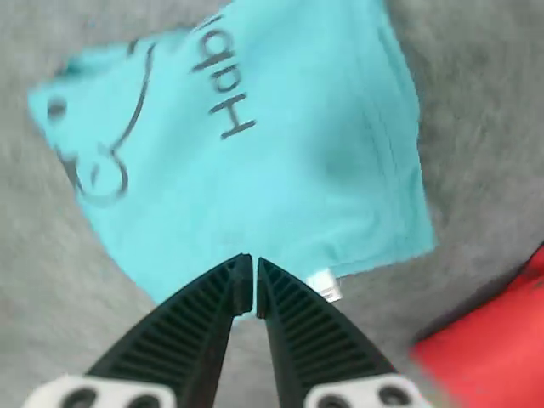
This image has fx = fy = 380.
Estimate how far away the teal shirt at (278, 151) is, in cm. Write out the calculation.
Actual size ~ 18.4 cm
Edges: (86, 216), (419, 104)
Size in pixels = sqrt((419 - 86)**2 + (216 - 104)**2) = 351 px
Distance = focal length * actual size / size in pixels = 380 * 18.4 / 351 = 19.9 cm
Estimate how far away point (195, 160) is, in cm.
19.7
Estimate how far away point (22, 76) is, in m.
0.19
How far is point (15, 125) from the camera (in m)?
0.20
